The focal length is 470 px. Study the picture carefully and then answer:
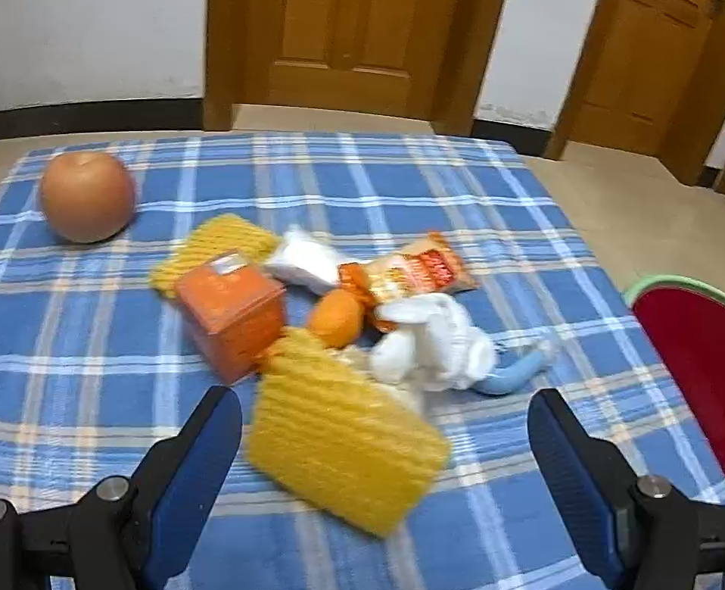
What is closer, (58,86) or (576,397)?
(576,397)

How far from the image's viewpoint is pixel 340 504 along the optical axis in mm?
184

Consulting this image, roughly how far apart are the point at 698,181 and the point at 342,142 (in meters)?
2.32

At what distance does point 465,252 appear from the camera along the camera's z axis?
349 millimetres

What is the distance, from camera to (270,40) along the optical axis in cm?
153.5

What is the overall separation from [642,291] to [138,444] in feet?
1.40

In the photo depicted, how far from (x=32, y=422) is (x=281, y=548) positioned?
0.505 feet

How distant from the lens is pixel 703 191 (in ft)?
6.23

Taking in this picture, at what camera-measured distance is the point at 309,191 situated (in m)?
0.38

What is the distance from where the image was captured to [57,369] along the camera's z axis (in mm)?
232

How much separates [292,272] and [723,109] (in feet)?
7.68

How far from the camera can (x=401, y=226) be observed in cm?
36.1

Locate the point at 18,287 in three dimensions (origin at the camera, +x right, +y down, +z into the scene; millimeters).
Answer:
(-247, -2, 267)

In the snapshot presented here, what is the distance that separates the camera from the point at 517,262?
34.8 cm

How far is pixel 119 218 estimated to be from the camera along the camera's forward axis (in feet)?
0.99

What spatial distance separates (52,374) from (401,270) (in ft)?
0.72

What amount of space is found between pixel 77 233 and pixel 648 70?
7.540 feet

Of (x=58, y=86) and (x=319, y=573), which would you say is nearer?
(x=319, y=573)

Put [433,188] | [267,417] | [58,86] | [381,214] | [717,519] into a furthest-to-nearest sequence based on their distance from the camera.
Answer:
[58,86] > [433,188] > [381,214] > [267,417] > [717,519]

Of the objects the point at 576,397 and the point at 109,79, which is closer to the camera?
the point at 576,397

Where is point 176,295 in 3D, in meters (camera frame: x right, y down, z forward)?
(-0.096, 0.001, 0.228)

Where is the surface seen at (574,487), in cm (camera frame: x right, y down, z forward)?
(4.3, 4.0, 8.3)

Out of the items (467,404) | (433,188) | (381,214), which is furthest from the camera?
(433,188)
